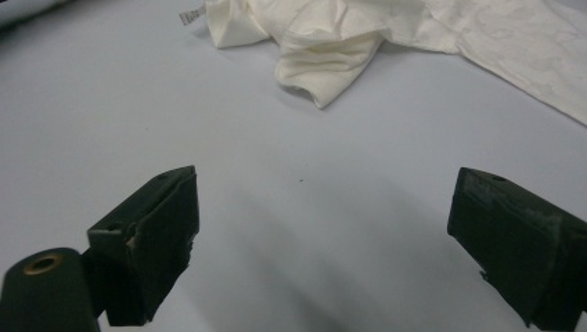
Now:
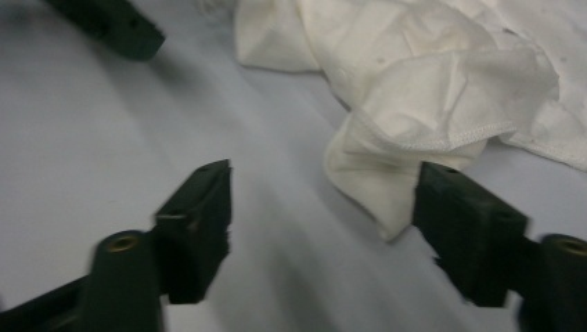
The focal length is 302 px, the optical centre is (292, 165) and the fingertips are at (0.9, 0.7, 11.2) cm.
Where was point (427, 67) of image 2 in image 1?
[322, 2]
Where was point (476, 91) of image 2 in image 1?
[356, 11]
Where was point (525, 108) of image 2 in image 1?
[404, 22]
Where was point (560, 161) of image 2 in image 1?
[438, 51]
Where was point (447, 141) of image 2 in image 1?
[339, 35]
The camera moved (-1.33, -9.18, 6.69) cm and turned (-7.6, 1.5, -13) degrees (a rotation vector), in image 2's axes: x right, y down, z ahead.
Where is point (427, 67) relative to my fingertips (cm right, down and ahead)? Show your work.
Match in image 1: (322, 2)
Lens distortion: small
With the camera's turn undone = (322, 2) rotated by (7.6, -1.5, 13) degrees = (360, -42)
Parallax in y = -42 - 67 = -109 px
Pixels from centre = -42 - 165 = -207 px
Depth = (focal length * move down - pixels from centre * move ahead) / parallax = (302 * (-9.18) - (-207) * 6.69) / (-109) = (-2772.36 - (-1384.83)) / (-109) = -1387.53 / (-109) = 12.7 cm
Right of the camera = (x - centre x) * depth / focal length = (427 - 292) * 12.7 / 302 = 5.7 cm
Down from the camera = (y - centre y) * depth / focal length = (67 - 165) * 12.7 / 302 = -4.1 cm
Offset = (right, down, depth) - fingertips = (5.7, -4.1, 12.7) - (0.9, 0.7, 11.2) = (4.8, -4.8, 1.5) cm
If I closed now, would that point be between the fingertips? no
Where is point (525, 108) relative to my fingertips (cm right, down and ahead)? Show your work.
Match in image 1: (404, 22)
Lens distortion: small
With the camera's turn undone = (404, 22) rotated by (7.6, -1.5, 13) degrees = (438, 2)
Parallax in y = 2 - 108 = -106 px
Pixels from centre = 2 - 165 = -163 px
Depth = (focal length * move down - pixels from centre * move ahead) / parallax = (302 * (-9.18) - (-163) * 6.69) / (-106) = (-2772.36 - (-1090.47)) / (-106) = -1681.89 / (-106) = 15.9 cm
Right of the camera = (x - centre x) * depth / focal length = (525 - 292) * 15.9 / 302 = 12.3 cm
Down from the camera = (y - centre y) * depth / focal length = (108 - 165) * 15.9 / 302 = -3.0 cm
Offset = (right, down, depth) - fingertips = (12.3, -3.0, 15.9) - (0.9, 0.7, 11.2) = (11.4, -3.7, 4.7) cm
If I closed now, would that point be between the fingertips? no
